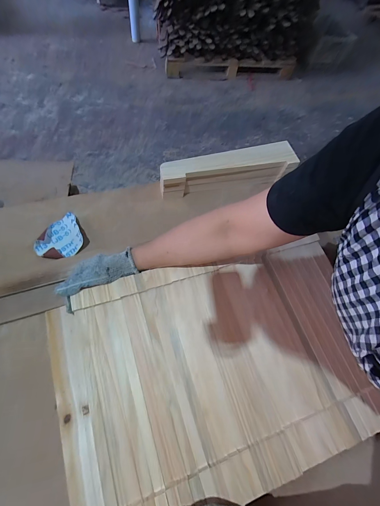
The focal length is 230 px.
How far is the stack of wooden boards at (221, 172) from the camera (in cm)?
59.3
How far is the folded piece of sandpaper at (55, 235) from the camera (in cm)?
50.3
